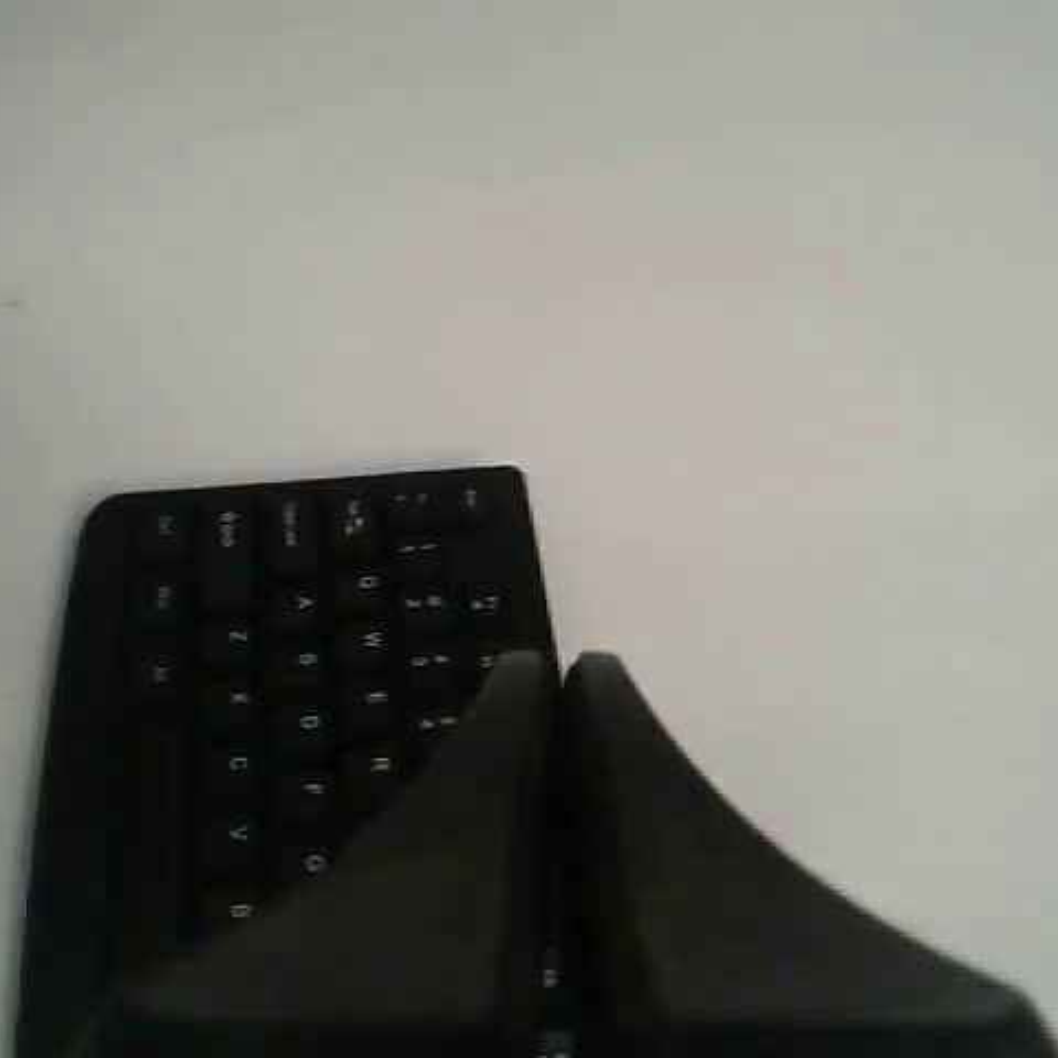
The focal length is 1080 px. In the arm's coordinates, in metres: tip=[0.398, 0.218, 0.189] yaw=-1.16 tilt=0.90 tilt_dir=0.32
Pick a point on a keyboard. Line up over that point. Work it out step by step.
Keyboard: pixel (278, 644)
Where the gripper would land: (451, 988)
Error right in the picture ≈ -0.055 m
Error up in the picture ≈ 0.086 m
Picture right, in the arm's axes = (cos(yaw), sin(yaw)) = (cos(-1.16), sin(-1.16)) = (0.399, -0.917)
Picture up, in the arm's axes = (-sin(yaw), cos(yaw)) = (0.917, 0.399)
Move = error right · picture right + error up · picture up = -0.055 · (0.399, -0.917) + 0.086 · (0.917, 0.399) = (0.057, 0.085) m
New position = tip + move = (0.398, 0.218) + (0.057, 0.085) = (0.455, 0.303) m
Length of the move = √(0.057² + 0.085²) = 0.102 m
Already lined up (within 0.02 m)? 0.102 ≥ 0.02, so no
